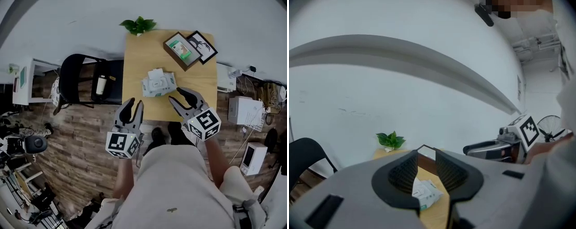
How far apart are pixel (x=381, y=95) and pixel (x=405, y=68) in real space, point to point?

27.5 centimeters.

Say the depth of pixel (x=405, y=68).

52.6 centimeters.

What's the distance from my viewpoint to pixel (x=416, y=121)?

62.1 centimeters.

